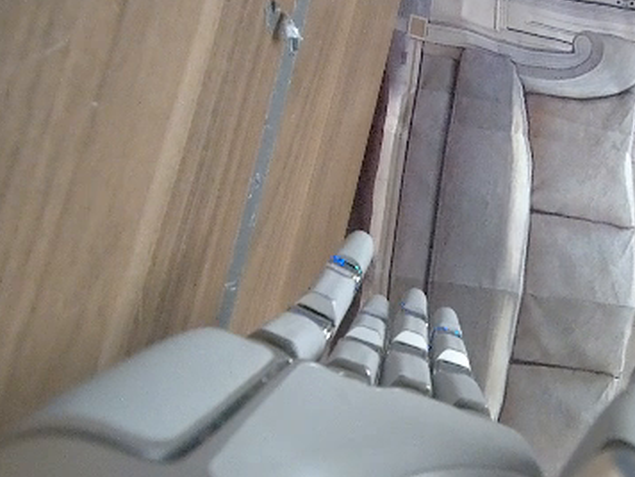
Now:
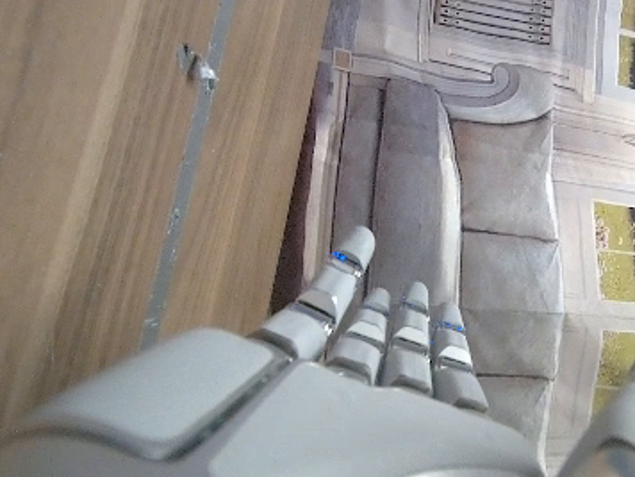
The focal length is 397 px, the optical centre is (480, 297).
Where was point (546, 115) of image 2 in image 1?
[630, 89]
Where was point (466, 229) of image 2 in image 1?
[535, 210]
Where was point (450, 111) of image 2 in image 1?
[526, 84]
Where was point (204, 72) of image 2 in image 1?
[289, 31]
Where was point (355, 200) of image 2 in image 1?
[423, 175]
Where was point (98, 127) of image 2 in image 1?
[189, 82]
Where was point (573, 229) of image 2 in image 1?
out of view
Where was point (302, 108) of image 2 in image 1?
[377, 75]
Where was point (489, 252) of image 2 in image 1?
[559, 236]
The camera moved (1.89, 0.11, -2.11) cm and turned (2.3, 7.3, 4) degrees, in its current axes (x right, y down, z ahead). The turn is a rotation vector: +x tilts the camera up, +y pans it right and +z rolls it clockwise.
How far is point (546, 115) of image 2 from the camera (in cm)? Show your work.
In image 1: (630, 89)
Lens distortion: small, but non-square pixels can throw off triangulation
Estimated depth ≈ 62.6 cm
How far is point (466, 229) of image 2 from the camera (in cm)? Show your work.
In image 1: (535, 210)
Lens distortion: small, but non-square pixels can throw off triangulation
Estimated depth ≈ 55.4 cm
